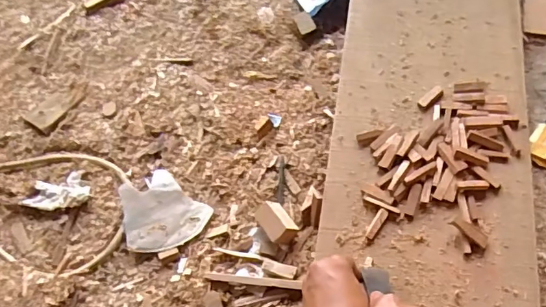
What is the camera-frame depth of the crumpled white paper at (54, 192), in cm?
72.6
